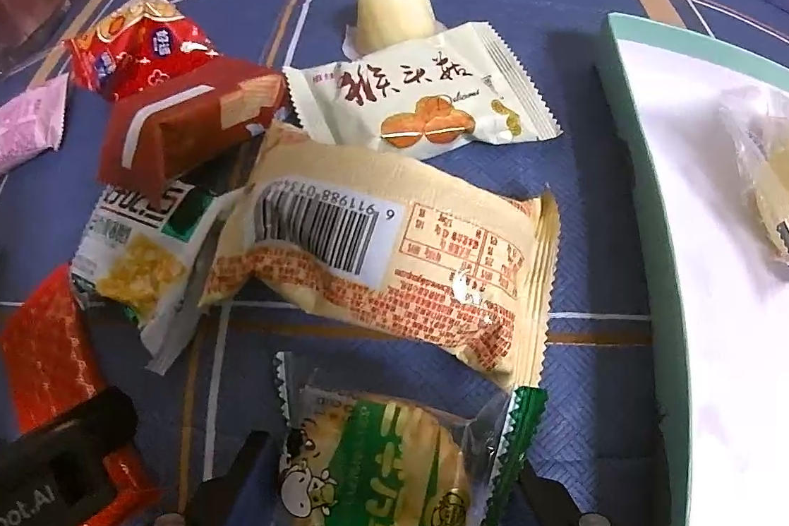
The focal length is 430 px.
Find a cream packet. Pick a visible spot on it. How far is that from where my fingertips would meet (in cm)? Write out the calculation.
Where the fingertips would meet: pixel (379, 444), depth: about 12.9 cm
Cream packet: pixel (390, 250), depth: about 10.2 cm
Forward = object depth - fingertip depth = 10.2 - 12.9 = -2.7 cm
Right of the fingertips: about 0.3 cm
Down from the fingertips: about -5.4 cm
Distance = sqrt(forward^2 + right^2 + down^2) = sqrt((-2.7)^2 + 0.3^2 + (-5.4)^2) = 6.0 cm
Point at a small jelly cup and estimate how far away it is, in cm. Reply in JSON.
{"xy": [393, 5], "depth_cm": 13.7}
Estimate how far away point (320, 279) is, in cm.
11.1
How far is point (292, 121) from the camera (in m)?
0.16
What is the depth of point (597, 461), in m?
0.12
